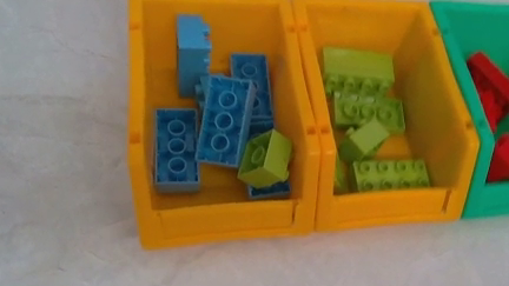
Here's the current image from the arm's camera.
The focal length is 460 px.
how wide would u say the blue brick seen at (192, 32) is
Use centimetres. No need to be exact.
roughly 2 centimeters
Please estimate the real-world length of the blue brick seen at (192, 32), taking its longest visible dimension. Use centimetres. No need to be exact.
roughly 6 centimeters
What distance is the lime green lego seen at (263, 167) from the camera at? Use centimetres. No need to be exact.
roughly 31 centimeters
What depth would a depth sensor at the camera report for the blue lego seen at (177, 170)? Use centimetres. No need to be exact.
roughly 35 centimeters
